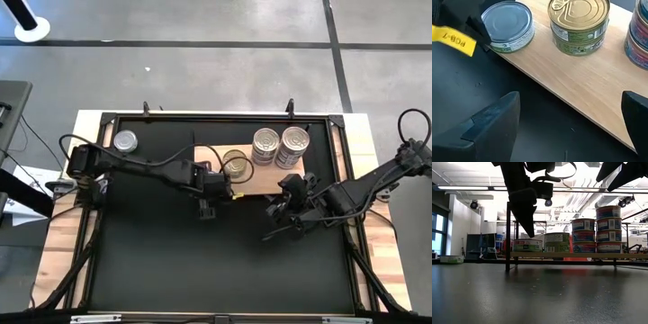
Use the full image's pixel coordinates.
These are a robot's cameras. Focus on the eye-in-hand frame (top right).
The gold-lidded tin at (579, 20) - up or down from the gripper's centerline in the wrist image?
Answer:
up
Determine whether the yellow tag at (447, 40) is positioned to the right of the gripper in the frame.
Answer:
no
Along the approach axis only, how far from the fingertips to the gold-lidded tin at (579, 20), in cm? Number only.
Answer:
18
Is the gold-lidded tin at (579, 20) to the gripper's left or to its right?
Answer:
right
